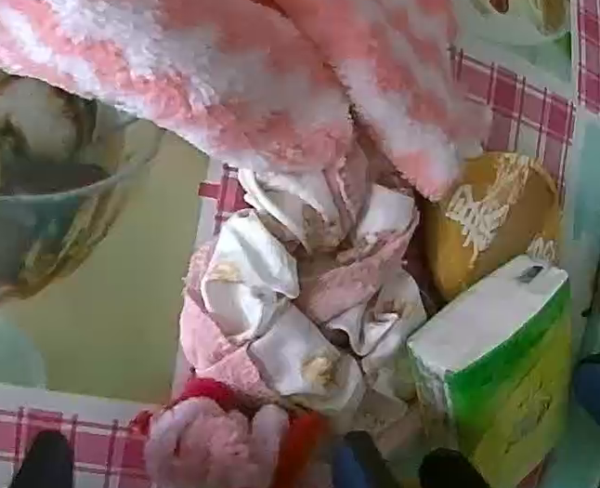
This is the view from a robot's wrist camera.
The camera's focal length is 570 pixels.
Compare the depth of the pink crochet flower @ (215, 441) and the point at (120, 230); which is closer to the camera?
The nearer one is the pink crochet flower @ (215, 441).

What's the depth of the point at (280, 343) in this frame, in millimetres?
Around 129 millimetres.

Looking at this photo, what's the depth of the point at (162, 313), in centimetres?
14.0 centimetres.

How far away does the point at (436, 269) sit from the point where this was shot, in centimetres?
Maybe 15.3 centimetres.

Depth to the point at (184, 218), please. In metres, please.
I'd estimate 0.142 metres.

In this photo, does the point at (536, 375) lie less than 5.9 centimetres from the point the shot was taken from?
no

